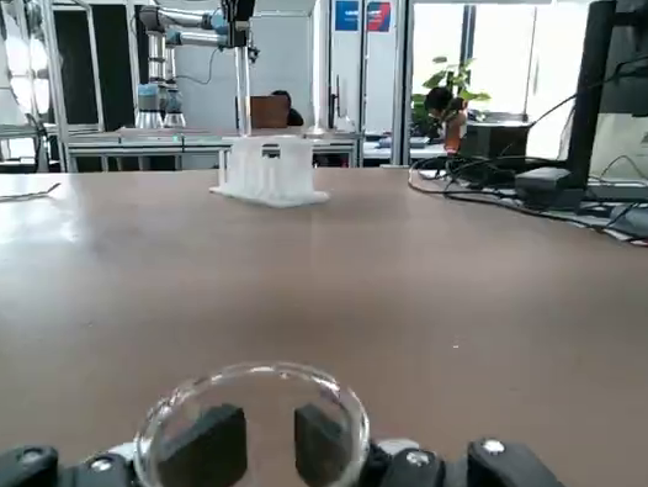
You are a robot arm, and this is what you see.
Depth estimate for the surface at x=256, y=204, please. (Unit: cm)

Around 76.6 cm

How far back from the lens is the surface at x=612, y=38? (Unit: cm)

Around 89.2 cm

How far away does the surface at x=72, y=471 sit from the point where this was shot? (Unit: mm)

Around 102 mm

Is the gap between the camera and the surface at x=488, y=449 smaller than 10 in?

Yes

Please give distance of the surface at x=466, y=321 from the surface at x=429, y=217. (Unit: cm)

Around 36.4 cm

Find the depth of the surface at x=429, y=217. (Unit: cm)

Around 67.0 cm

